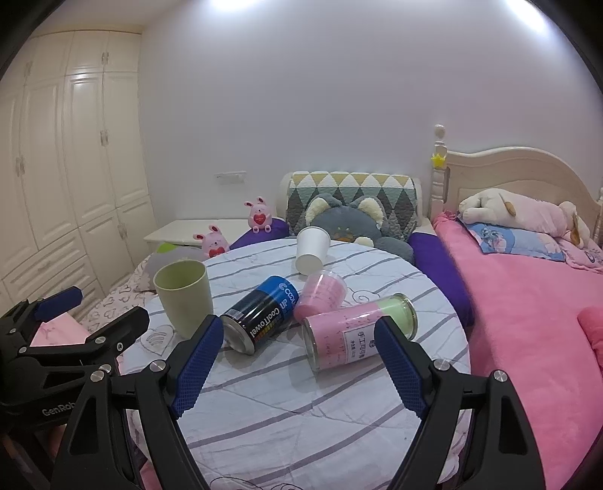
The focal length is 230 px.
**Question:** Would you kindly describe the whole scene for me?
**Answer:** This is a bedroom with pale walls, tall white cupboards on the left and a bed with pink bedding on the right. In the middle is a table with a striped white cover, holding some cups and cans. Behind it are plush toys and a patterned cushion, and black gripper parts with blue pads show in the foreground.

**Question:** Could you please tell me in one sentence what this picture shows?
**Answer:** A robot gripper is reaching towards a table holding several cups and cans in a bedroom.

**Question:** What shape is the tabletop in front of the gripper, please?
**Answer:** The tabletop is round.

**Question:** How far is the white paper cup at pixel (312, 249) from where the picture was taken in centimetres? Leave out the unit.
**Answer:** 43.5

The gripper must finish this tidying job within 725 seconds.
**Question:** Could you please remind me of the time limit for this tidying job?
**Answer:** 725 seconds

